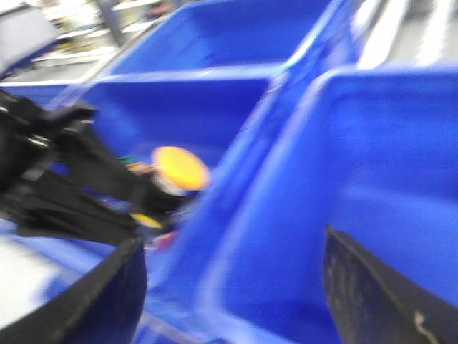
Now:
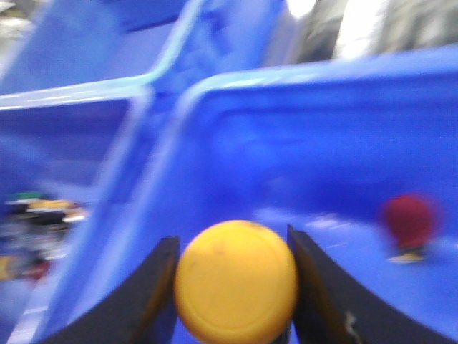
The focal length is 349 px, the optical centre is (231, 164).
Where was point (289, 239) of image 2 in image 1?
on the gripper
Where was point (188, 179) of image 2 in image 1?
[311, 139]
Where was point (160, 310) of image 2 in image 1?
on the gripper
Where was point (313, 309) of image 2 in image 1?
on the gripper
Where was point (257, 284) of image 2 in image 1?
out of view
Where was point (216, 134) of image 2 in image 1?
[337, 112]
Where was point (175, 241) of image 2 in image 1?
on the gripper
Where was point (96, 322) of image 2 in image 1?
on the gripper
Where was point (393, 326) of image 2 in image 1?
on the gripper
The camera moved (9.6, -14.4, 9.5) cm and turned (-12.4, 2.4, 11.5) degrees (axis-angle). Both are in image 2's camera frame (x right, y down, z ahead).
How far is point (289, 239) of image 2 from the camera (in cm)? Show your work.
Same point in image 1: it moves with the camera, so can't triangulate
Estimated depth ~ 11.0 cm
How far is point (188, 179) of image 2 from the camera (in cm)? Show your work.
Same point in image 1: (311, 139)
Lens distortion: small
With the camera's turn undone = (311, 139) rotated by (12.4, -2.4, -11.5) degrees = (284, 47)
Disparity in y = 47 - 179 = -132 px
Pixels from centre = 47 - 164 = -117 px
Depth = (focal length * move down - pixels from centre * move ahead) / disparity = (349 * (-14.4) - (-117) * 9.5) / (-132) = (-5025.6 - (-1111.5)) / (-132) = -3914.1 / (-132) = 29.7 cm
